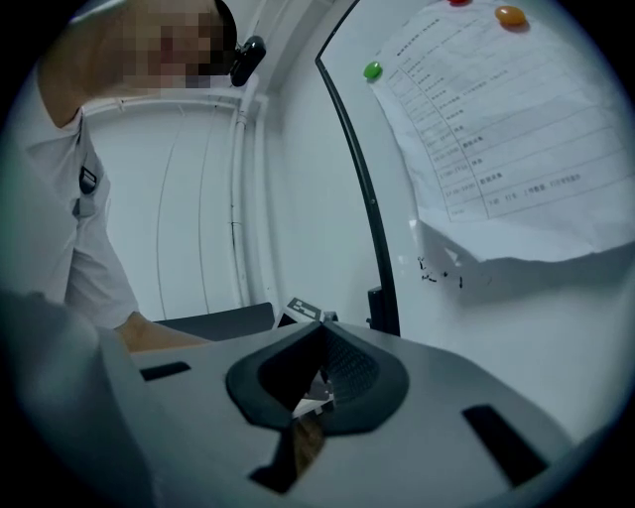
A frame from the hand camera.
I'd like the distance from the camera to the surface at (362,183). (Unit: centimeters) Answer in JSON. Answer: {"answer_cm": 18.8}
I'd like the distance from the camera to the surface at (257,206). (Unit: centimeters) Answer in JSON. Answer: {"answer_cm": 108.6}
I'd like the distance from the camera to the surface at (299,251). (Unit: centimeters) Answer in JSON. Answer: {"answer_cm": 114.4}
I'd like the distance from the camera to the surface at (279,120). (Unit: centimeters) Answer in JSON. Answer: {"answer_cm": 135.5}
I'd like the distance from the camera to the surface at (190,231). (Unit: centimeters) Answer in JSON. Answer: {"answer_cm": 84.9}
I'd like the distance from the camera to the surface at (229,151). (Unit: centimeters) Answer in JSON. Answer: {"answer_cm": 102.0}
